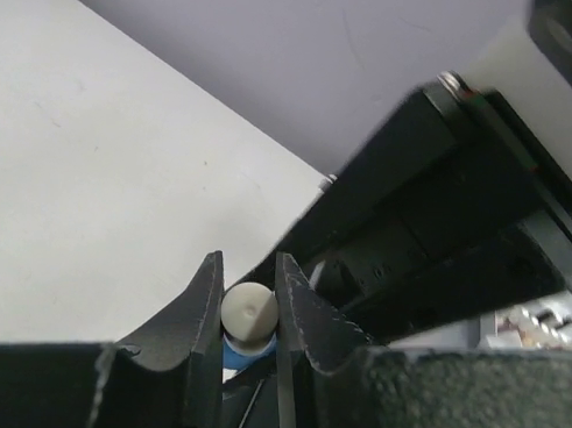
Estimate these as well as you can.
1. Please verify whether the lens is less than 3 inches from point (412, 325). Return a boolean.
False
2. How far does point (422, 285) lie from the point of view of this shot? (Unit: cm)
14.9 centimetres
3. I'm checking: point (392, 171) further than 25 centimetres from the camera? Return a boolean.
False
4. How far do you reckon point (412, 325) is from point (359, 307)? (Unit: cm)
1.8 centimetres
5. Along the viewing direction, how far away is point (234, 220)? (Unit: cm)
71.4 centimetres
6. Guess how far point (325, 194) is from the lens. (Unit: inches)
6.4 inches
